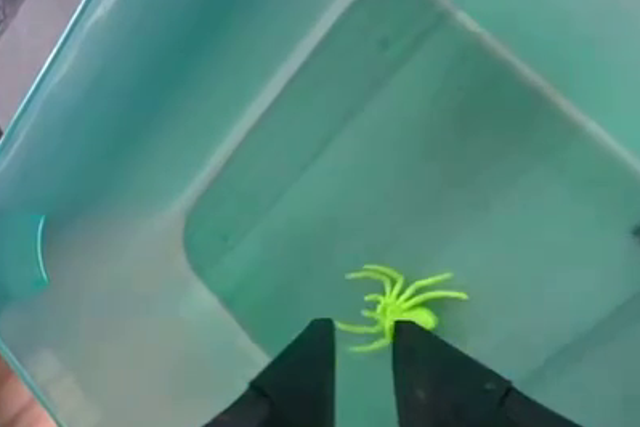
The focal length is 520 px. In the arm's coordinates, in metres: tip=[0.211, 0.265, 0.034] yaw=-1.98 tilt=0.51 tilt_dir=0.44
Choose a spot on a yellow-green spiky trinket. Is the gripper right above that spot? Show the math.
Yellow-green spiky trinket: pixel (401, 299)
Spot straight below the gripper: (404, 319)
Gap right in the picture ≈ -0.001 m
Gap up in the picture ≈ 0.005 m
Picture right, in the arm's axes = (cos(yaw), sin(yaw)) = (cos(-1.98), sin(-1.98)) = (-0.398, -0.917)
Picture up, in the arm's axes = (-sin(yaw), cos(yaw)) = (0.917, -0.398)
Move = gap right * picture right + gap up * picture up = -0.001 * (-0.398, -0.917) + 0.005 * (0.917, -0.398) = (0.005, -0.001) m
Target = tip + move = (0.211, 0.265) + (0.005, -0.001) = (0.216, 0.264) m
Distance to move = sqrt(0.005^2 + (-0.001)^2) = 0.005 m
Lined up (within 0.02 m)? 0.005 < 0.02, so yes
